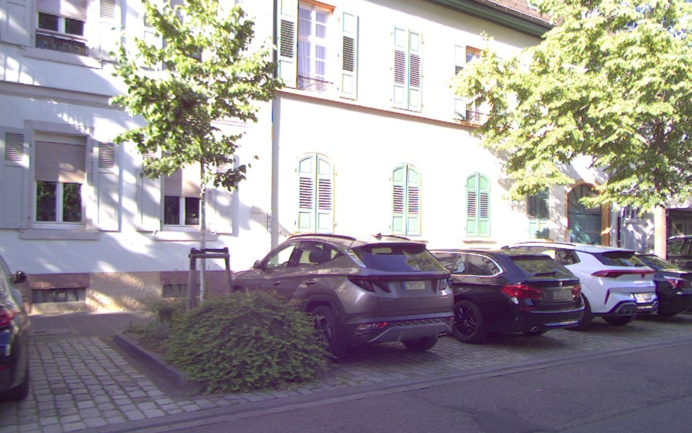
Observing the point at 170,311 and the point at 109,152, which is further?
the point at 109,152

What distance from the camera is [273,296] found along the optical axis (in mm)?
6651

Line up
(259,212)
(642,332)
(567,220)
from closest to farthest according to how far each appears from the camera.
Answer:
(642,332) < (259,212) < (567,220)

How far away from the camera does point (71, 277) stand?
34.1ft

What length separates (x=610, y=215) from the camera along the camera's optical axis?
22616mm

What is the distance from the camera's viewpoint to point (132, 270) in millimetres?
11161

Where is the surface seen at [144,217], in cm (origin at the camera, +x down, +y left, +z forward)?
(2, 447, 1133)

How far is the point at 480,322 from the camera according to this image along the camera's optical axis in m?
8.32

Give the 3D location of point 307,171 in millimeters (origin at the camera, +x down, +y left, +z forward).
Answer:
(-1127, 1047, 13943)

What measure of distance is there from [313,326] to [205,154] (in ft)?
8.68

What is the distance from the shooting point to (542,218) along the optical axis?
20.0 metres

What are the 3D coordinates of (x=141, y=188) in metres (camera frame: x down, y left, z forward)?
(-0.59, 4.52, 11.32)

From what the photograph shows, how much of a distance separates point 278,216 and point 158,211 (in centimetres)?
312

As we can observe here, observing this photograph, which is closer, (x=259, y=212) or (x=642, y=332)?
(x=642, y=332)

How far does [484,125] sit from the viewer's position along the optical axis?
1614cm

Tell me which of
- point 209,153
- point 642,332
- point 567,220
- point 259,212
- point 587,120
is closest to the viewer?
point 209,153

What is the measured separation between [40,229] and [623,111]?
13.1m

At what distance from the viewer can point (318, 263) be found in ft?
23.6

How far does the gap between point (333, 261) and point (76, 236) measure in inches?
256

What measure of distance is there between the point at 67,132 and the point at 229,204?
151 inches

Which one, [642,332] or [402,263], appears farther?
[642,332]

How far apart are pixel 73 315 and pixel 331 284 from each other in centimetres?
605

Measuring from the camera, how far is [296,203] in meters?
13.8
